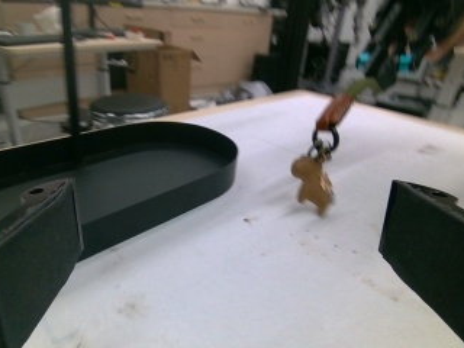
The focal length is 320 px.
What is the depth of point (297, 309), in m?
0.194
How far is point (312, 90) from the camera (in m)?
3.640
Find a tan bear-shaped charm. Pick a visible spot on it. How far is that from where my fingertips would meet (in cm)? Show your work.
Where the fingertips would meet: at (227, 191), depth ≈ 11.2 cm
Tan bear-shaped charm: at (316, 189), depth ≈ 28.3 cm
Ahead = object depth − fingertip depth = 28.3 − 11.2 = 17.1 cm
Right of the fingertips ≈ 9.7 cm
Down from the fingertips ≈ 0.8 cm
Straight-line distance = √(ahead² + right² + down²) = √(17.1² + 9.7² + 0.8²) = 19.7 cm
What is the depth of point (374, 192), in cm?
33.3
